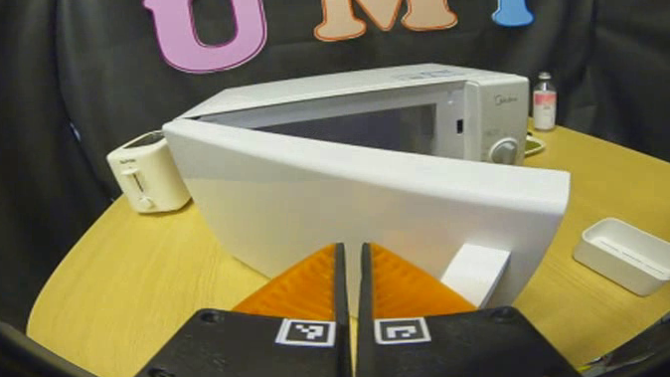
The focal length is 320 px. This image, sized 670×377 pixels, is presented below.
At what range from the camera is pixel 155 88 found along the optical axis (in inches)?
25.35

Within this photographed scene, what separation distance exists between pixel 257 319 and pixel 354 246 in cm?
11.2

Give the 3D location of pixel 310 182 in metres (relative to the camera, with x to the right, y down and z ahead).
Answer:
(-0.014, -0.004, 0.178)

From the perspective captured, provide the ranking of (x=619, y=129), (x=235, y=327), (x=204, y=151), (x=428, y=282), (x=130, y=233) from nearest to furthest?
(x=235, y=327) < (x=428, y=282) < (x=204, y=151) < (x=130, y=233) < (x=619, y=129)

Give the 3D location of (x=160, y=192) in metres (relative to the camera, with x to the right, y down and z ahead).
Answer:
(-0.318, 0.022, 0.518)

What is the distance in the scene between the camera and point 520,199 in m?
0.114

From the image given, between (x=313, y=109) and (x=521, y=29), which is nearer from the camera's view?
(x=313, y=109)

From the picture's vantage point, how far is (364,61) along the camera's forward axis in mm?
681

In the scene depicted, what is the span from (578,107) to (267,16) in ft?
3.270

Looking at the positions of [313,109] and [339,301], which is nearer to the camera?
[339,301]

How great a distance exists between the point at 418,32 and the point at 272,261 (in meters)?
0.665

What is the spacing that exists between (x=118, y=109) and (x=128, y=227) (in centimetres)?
36.7

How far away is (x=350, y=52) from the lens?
66.5 cm

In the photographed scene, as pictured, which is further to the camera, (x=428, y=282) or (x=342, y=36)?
(x=342, y=36)

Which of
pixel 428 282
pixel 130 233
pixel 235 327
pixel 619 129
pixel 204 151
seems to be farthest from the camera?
pixel 619 129

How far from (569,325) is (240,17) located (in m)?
0.819

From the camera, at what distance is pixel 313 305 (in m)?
0.102

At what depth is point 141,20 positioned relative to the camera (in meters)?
0.547

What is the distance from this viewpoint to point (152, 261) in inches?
16.40

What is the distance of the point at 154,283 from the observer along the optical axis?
0.368 m

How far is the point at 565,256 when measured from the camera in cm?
30.1

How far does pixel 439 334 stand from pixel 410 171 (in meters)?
0.089

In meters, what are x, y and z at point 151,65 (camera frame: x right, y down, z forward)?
(-0.449, -0.309, 0.612)
